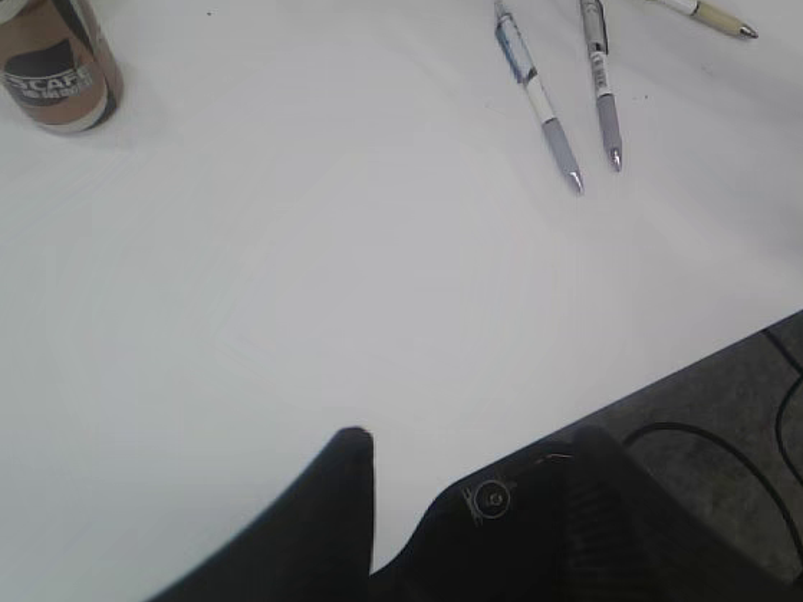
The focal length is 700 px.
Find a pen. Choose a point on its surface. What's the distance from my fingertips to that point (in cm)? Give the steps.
Where the fingertips would meet: at (473, 477), depth ≈ 12.0 cm
Pen: at (506, 30), depth ≈ 49.0 cm
Forward = object depth - fingertip depth = 49.0 - 12.0 = 37.0 cm
Right of the fingertips ≈ 2.9 cm
Down from the fingertips ≈ -21.2 cm
Straight-line distance = √(forward² + right² + down²) = √(37.0² + 2.9² + (-21.2)²) = 42.7 cm
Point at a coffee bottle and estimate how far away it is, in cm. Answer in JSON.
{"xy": [59, 71], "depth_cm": 35.5}
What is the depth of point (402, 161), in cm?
45.8
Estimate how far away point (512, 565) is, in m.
0.819
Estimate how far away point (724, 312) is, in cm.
49.3
